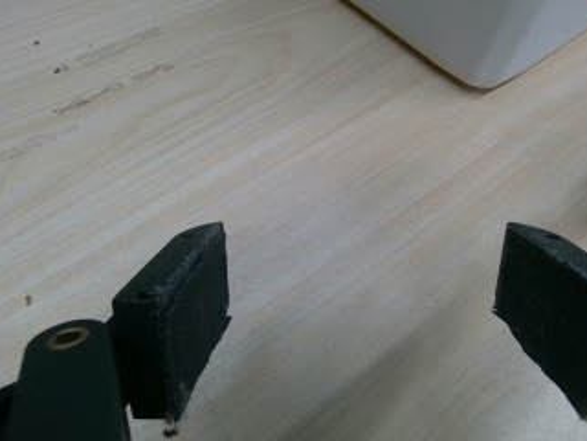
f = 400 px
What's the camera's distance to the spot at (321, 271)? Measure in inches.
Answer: 5.3
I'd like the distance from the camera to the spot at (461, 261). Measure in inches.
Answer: 5.3
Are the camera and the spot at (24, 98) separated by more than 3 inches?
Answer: yes
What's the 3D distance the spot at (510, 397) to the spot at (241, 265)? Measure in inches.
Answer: 3.7
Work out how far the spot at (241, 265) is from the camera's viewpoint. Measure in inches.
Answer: 5.4
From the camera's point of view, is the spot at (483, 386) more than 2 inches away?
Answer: yes
